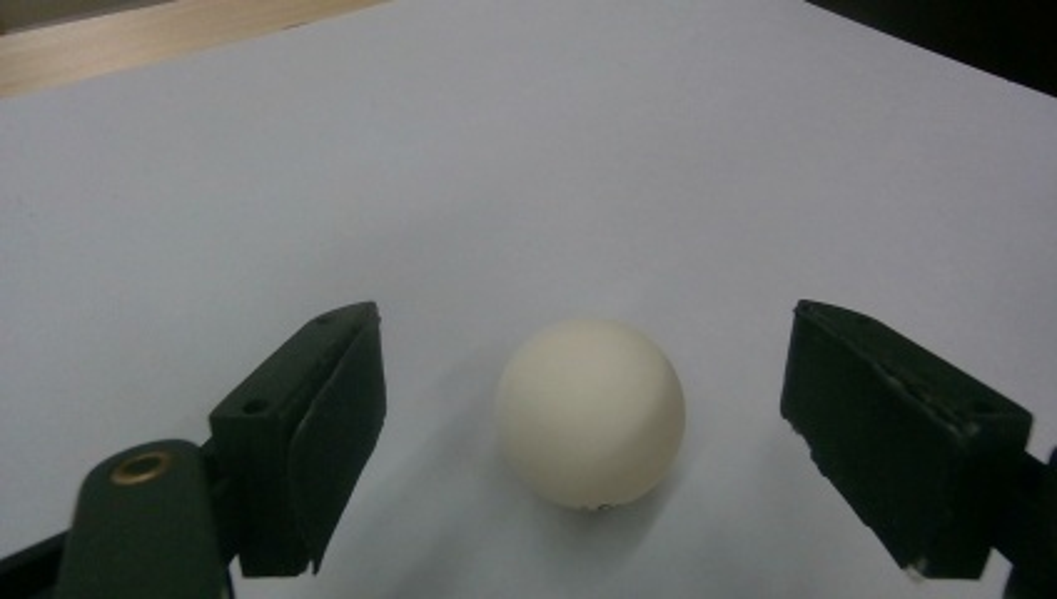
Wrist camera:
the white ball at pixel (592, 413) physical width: 37 mm.
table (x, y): (524, 150)
